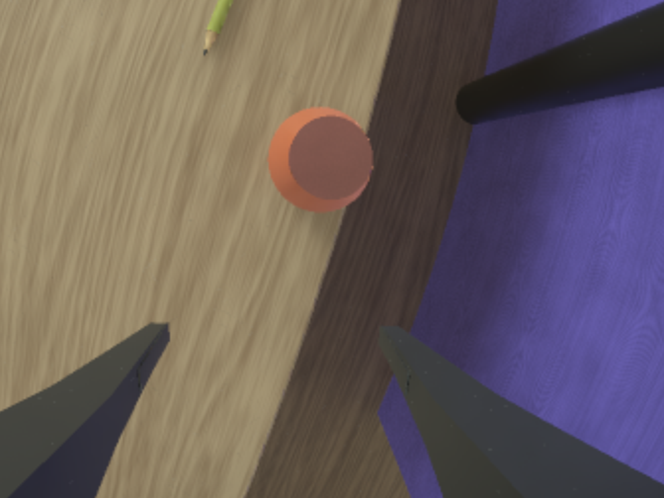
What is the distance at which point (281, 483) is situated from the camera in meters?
1.01

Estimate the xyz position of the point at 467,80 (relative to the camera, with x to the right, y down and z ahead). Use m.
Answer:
(0.295, -0.346, 0.892)

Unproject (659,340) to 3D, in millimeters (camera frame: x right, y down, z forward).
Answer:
(306, 92, 348)

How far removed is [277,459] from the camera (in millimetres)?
992

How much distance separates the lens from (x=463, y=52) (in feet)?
2.89

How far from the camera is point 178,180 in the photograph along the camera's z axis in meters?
0.27

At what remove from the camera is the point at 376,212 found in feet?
3.00

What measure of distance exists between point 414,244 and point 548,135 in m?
0.39

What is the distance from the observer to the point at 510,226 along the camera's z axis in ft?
2.24

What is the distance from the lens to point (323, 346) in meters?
0.95

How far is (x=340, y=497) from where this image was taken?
1.03 m

